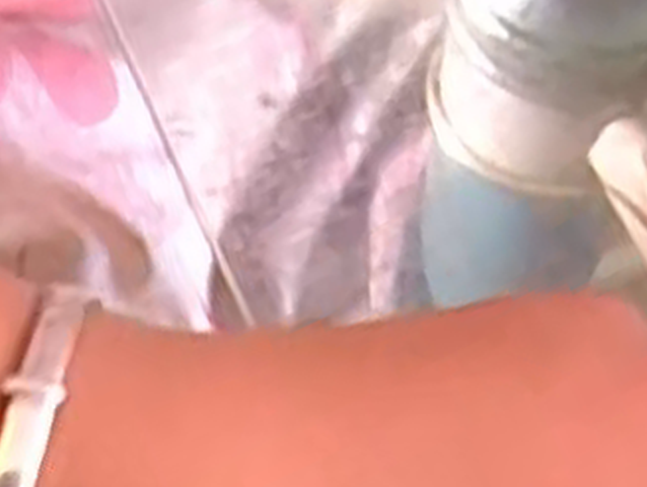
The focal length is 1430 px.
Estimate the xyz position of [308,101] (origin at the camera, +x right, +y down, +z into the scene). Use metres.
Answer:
(-0.006, -0.056, 0.559)

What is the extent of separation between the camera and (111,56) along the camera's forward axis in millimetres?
604

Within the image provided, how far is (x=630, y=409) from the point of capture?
197 millimetres

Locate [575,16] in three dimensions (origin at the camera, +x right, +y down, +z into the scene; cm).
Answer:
(7.0, -6.4, 39.9)

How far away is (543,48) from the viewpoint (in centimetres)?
40.9

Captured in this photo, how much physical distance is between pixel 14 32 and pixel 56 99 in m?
0.035

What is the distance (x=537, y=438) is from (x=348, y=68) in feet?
1.220

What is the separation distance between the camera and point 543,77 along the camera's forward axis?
16.40 inches

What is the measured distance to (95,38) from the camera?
60.1cm

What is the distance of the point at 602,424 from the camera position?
0.640ft

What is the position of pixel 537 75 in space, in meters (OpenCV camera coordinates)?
(0.062, -0.049, 0.417)

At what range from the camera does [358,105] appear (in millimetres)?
557

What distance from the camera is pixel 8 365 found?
7.51 inches

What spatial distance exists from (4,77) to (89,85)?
0.156 feet

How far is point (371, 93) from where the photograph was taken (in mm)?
554
